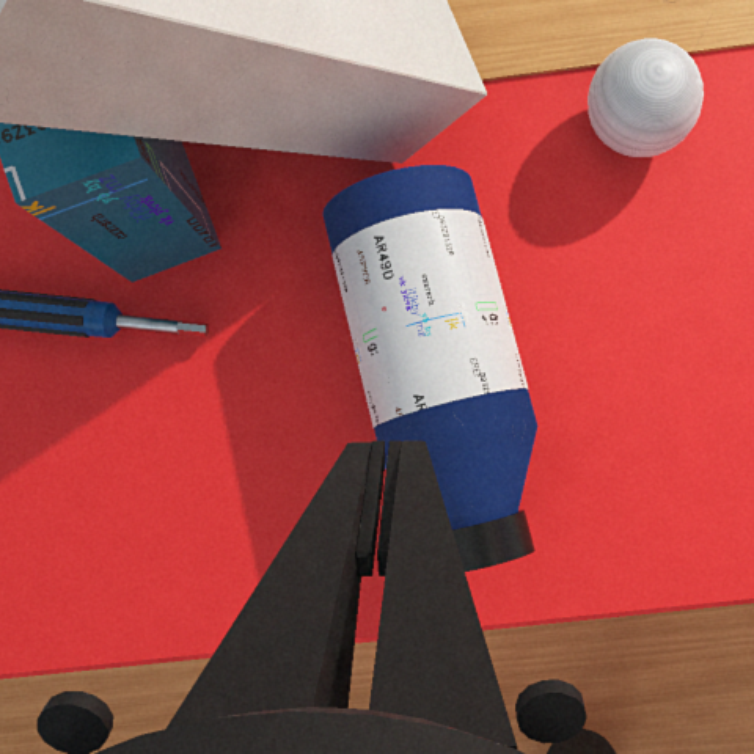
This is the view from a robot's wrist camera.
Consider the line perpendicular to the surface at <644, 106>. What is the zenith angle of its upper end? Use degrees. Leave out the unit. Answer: 36
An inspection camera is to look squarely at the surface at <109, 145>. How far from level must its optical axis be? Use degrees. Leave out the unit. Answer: 90
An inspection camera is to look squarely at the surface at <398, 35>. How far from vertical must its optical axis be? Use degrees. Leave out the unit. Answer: 48
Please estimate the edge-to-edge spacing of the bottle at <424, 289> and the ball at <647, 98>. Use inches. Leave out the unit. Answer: 2.0
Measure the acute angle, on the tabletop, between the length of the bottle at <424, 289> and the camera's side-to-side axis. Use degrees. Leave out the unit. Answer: 77
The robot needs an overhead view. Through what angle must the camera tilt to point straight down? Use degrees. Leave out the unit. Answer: 9
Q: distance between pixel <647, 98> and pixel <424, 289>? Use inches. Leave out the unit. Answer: 4.0
